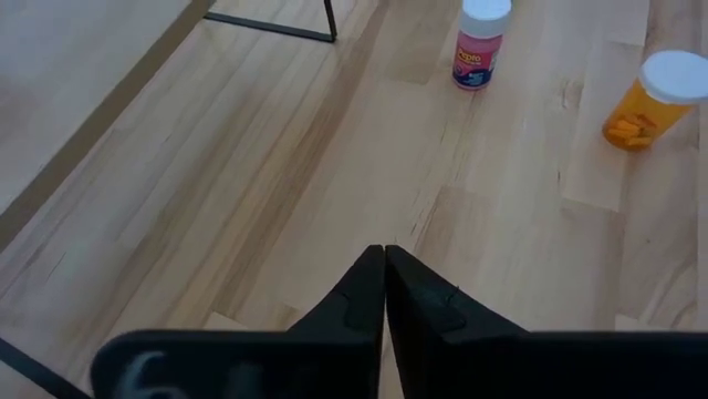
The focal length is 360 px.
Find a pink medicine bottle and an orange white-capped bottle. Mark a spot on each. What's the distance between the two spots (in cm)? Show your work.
Pink medicine bottle: pixel (490, 26), depth ≈ 28.6 cm
Orange white-capped bottle: pixel (669, 88), depth ≈ 24.2 cm
Offset across the image ≈ 12.4 cm
Depth offset = 28.6 - 24.2 = 4.4 cm
Straight-line distance = sqrt(offset across the image^2 + depth offset^2) = sqrt(12.4^2 + 4.4^2) = 13.2 cm
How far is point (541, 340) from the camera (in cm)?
3.6
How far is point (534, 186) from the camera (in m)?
0.292
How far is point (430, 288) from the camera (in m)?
0.076
